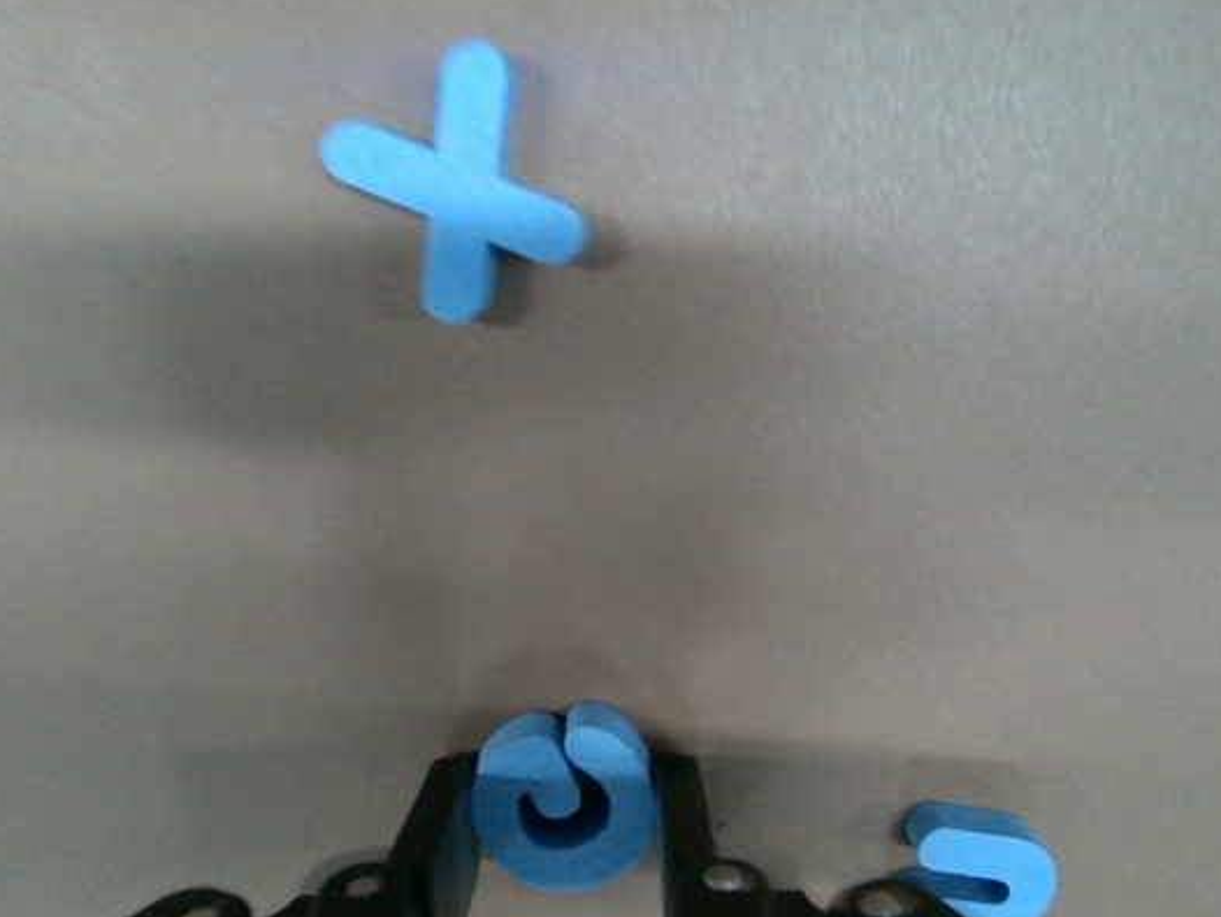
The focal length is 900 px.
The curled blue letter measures three centimetres across.
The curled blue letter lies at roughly fifteen centimetres from the camera.
